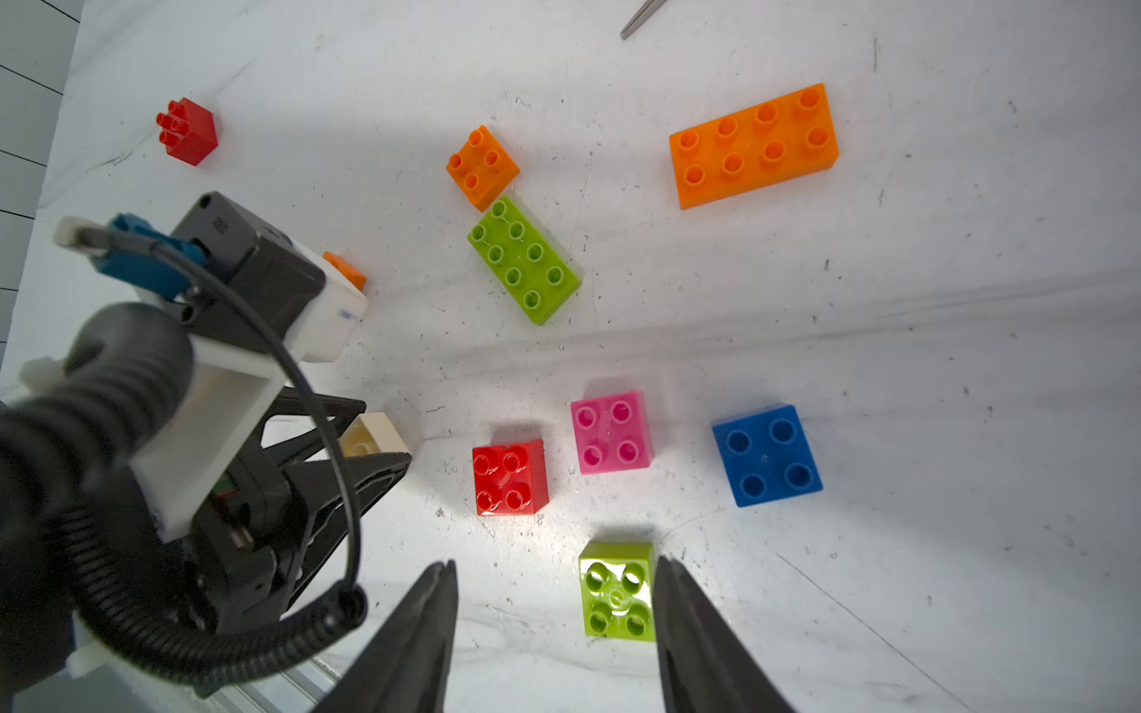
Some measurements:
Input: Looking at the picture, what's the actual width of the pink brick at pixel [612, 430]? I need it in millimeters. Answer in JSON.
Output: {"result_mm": 33}
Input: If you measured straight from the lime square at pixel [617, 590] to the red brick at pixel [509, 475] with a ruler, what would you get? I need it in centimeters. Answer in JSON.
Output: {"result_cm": 6.7}
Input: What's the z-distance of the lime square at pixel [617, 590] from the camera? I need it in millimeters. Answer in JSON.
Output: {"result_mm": 172}
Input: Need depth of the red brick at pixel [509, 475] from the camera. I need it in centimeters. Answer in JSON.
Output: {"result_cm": 19.5}
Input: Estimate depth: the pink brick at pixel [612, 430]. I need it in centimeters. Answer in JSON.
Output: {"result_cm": 17.8}
